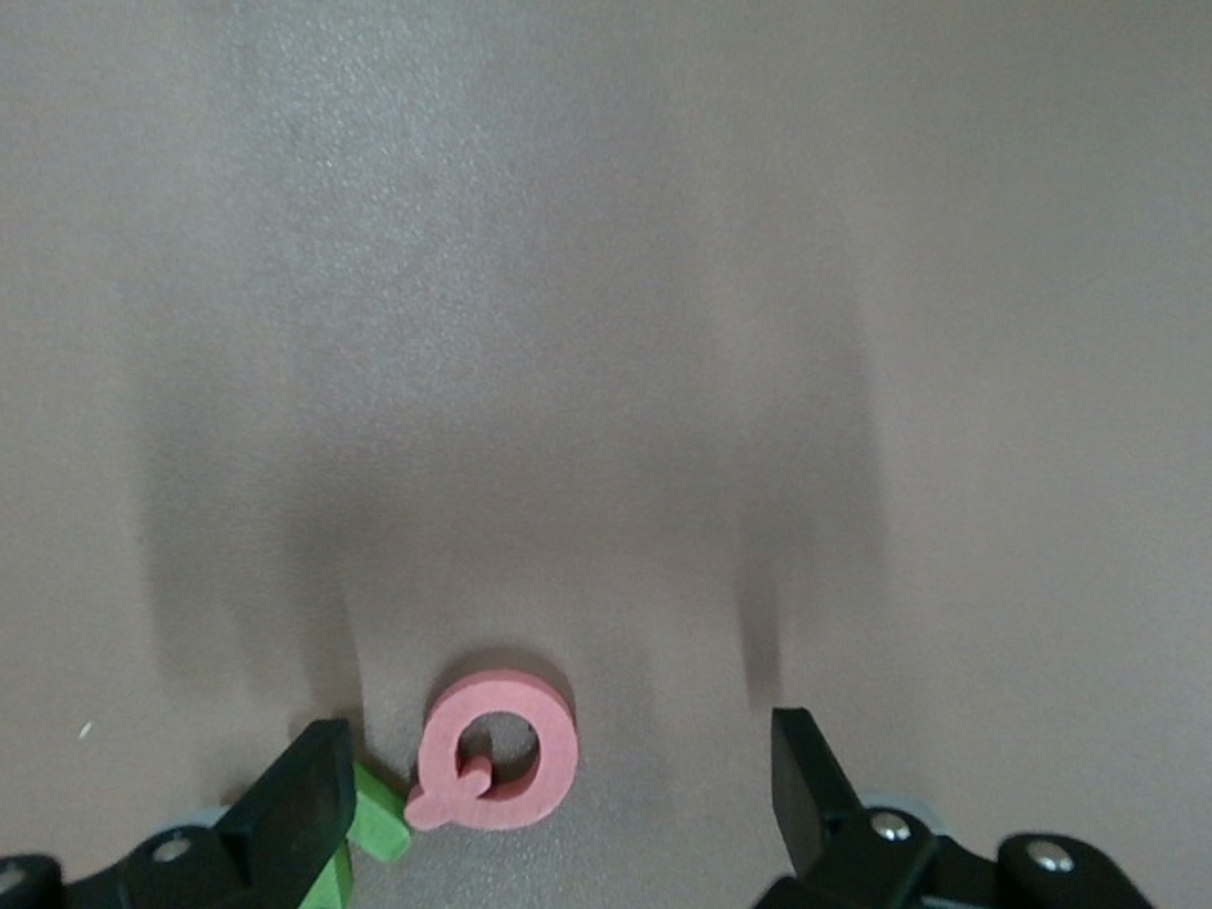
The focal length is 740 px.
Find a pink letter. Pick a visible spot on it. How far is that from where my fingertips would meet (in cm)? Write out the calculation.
Where the fingertips would meet: pixel (562, 724), depth ~ 16.4 cm
Pink letter: pixel (457, 794), depth ~ 15.0 cm
Forward = object depth - fingertip depth = 15.0 - 16.4 = -1.4 cm
Right of the fingertips ~ -2.1 cm
Down from the fingertips ~ 0.9 cm
Total distance = sqrt(forward**2 + right**2 + down**2) = sqrt((-1.4)**2 + (-2.1)**2 + 0.9**2) = 2.7 cm
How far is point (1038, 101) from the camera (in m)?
0.163
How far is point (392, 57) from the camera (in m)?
0.146
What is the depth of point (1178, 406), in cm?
17.2
